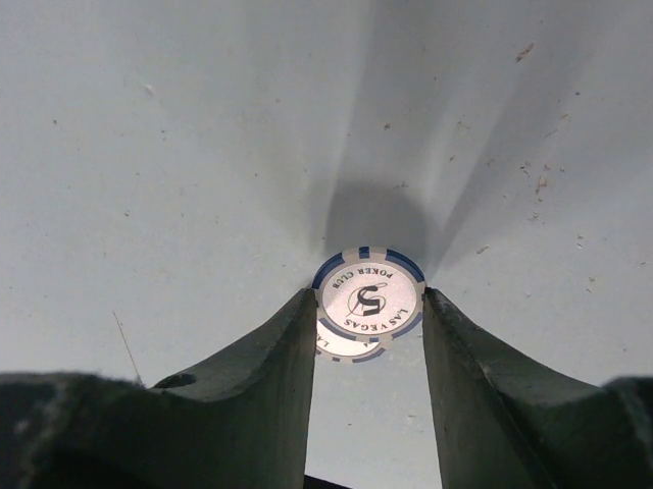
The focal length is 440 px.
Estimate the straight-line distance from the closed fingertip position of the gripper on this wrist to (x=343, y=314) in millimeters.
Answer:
13

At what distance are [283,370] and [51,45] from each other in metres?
0.122

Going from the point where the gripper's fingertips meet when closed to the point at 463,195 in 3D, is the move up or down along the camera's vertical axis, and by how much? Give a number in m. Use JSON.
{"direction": "up", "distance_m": 0.033}

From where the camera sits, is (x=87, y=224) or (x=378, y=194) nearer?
(x=378, y=194)

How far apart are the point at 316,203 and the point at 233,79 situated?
0.045 meters

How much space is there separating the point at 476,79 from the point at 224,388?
0.102 meters

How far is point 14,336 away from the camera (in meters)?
0.211

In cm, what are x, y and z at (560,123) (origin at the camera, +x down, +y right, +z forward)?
(-3.5, 6.7, 11.9)

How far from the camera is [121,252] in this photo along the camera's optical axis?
0.174 meters

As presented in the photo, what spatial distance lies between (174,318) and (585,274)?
0.519ft

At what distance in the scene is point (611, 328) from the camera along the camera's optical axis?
150 millimetres

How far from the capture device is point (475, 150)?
0.128m

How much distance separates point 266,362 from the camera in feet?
0.278

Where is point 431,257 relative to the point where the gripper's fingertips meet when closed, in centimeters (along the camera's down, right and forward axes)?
(-1.3, 2.1, 0.1)

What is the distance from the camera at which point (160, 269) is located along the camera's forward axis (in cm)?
17.4

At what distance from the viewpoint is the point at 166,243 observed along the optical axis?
168 mm

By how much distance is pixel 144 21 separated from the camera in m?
0.128

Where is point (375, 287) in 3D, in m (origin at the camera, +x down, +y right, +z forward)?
(0.015, 0.017, 0.148)

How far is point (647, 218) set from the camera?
0.418 feet

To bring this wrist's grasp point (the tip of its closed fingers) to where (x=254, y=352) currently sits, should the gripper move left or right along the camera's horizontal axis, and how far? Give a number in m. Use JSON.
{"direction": "left", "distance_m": 0.029}

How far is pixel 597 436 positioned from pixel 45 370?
9.63 inches

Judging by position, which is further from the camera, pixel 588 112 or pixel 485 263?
pixel 485 263

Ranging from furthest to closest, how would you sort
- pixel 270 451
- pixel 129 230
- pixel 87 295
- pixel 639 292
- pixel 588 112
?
pixel 87 295 > pixel 129 230 > pixel 639 292 > pixel 588 112 > pixel 270 451

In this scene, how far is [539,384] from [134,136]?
13.8 cm

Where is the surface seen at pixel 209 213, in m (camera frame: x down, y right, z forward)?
(-0.011, -0.040, 0.157)

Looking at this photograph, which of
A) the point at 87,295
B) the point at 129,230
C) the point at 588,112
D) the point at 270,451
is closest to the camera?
the point at 270,451

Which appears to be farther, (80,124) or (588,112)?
(80,124)
